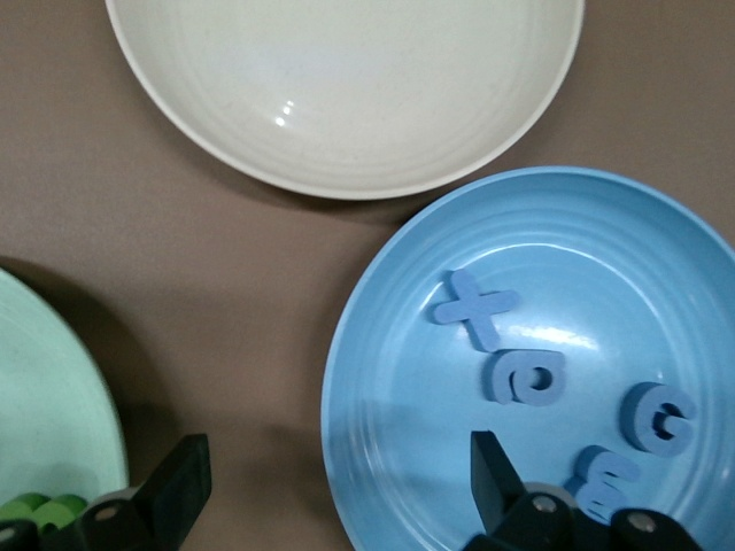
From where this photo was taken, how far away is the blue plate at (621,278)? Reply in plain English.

The blue plate at (621,278) is at a depth of 20.7 cm.

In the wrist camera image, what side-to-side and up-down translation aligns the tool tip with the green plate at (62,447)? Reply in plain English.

To face the green plate at (62,447) head-on, the hand should translate 11.1 cm left and 0.9 cm down.

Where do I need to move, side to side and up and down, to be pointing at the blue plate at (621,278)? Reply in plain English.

The end effector points straight at the blue plate at (621,278) after shifting 12.9 cm right and 5.4 cm up.

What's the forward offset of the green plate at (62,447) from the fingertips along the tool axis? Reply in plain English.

The approach-axis offset between the TCP and the green plate at (62,447) is 1.1 cm.

